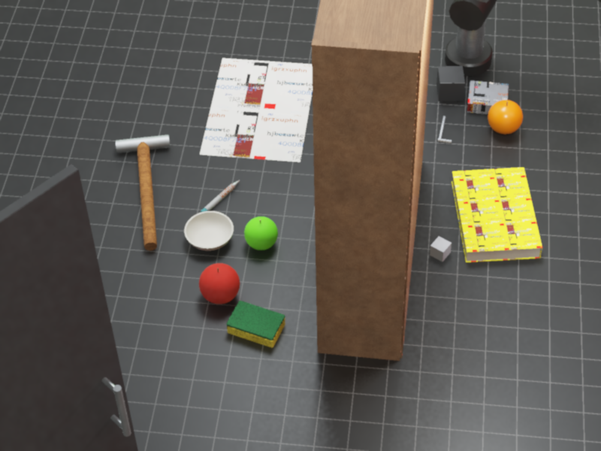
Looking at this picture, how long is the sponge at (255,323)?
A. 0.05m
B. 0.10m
B
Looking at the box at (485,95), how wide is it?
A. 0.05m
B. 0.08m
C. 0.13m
B
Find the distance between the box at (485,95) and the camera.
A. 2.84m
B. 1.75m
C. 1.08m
A
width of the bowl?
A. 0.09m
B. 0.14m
A
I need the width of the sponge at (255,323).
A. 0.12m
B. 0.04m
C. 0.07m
C
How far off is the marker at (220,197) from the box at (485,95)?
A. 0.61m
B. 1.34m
A
